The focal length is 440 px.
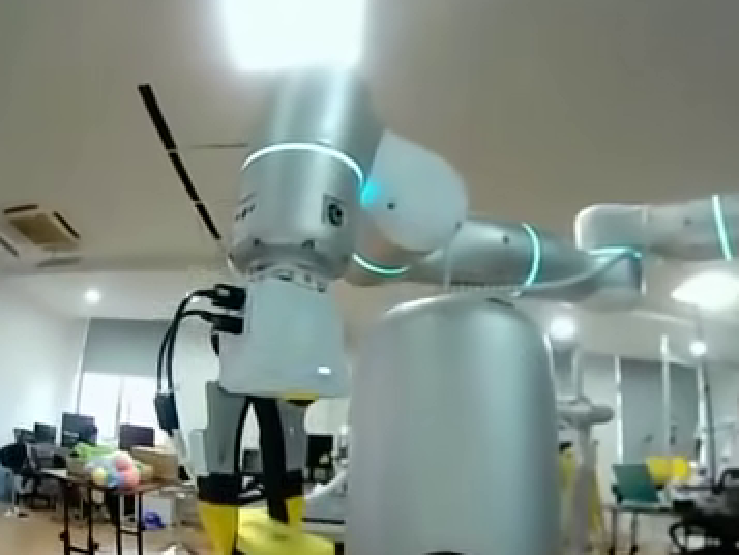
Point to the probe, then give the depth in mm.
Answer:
(452, 491), 70 mm

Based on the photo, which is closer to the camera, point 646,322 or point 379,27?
point 379,27

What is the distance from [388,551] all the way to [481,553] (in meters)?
0.018

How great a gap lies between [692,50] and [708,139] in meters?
0.683

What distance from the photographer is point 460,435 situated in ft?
0.246

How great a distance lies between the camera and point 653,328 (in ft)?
13.784

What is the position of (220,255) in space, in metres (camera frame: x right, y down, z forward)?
(-1.373, -0.249, 3.895)

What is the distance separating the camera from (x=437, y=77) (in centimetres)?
201.2

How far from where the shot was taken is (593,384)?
479.7 cm

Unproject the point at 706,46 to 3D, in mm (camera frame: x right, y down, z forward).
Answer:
(1395, -1196, 1369)

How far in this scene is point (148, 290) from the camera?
4.500 meters

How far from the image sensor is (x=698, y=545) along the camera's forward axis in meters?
1.517

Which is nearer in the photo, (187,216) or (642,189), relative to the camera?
(642,189)

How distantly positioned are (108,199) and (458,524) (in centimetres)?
366.1

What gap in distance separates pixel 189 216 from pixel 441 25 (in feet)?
7.785

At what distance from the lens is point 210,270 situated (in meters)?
4.101

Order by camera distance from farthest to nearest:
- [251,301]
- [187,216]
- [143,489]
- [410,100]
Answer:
[187,216] > [410,100] > [143,489] > [251,301]

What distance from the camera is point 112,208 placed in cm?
310.0
